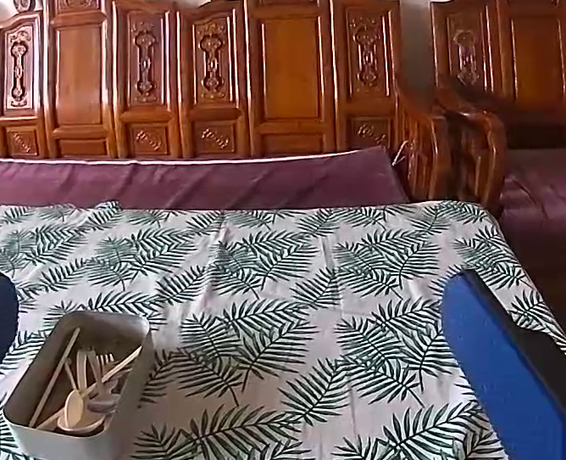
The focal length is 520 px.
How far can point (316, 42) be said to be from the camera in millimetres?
1525

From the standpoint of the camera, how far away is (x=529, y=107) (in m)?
1.52

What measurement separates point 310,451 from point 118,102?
1.39 meters

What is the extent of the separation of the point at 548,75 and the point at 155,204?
1.28 m

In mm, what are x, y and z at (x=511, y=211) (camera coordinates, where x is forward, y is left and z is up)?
(1118, -523, 24)

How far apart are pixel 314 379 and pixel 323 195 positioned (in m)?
0.75

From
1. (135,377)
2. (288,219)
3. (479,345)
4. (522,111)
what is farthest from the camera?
(522,111)

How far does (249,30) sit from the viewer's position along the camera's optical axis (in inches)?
60.17

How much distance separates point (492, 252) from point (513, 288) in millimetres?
109

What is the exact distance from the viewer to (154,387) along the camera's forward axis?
0.59 metres

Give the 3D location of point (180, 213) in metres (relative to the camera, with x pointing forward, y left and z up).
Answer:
(1.002, 0.197, 0.030)

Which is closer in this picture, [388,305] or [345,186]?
[388,305]

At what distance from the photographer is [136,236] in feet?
3.04

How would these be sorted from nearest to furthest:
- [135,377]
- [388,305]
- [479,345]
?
1. [479,345]
2. [135,377]
3. [388,305]

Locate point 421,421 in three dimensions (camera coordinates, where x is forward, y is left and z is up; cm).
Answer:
(53.6, -15.3, -21.4)

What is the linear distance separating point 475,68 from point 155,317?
50.30 inches

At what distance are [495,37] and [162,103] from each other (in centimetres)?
109.5

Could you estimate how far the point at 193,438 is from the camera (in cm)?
52.4

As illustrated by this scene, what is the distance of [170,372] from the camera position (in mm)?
616

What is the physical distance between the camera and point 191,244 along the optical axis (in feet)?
2.96

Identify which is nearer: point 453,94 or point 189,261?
point 189,261

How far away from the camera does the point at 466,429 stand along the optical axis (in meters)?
0.52
